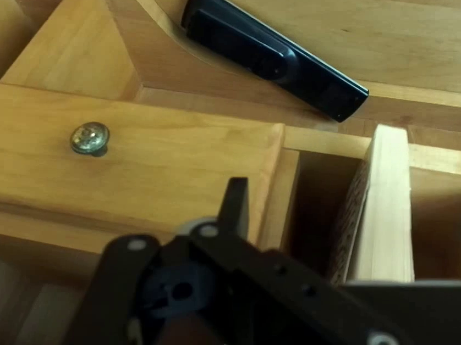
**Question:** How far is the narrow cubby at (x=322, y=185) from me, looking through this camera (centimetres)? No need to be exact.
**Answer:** Estimated at 29 centimetres.

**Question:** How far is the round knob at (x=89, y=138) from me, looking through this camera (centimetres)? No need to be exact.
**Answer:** Estimated at 23 centimetres.

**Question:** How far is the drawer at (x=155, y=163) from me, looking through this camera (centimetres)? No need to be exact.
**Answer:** Estimated at 23 centimetres.

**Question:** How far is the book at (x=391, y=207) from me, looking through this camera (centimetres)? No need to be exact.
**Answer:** Estimated at 20 centimetres.

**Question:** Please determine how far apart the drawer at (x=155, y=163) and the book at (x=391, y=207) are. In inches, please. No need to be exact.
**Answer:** approx 5 inches

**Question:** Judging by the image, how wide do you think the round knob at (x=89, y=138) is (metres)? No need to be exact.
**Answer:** Something like 0.02 metres.

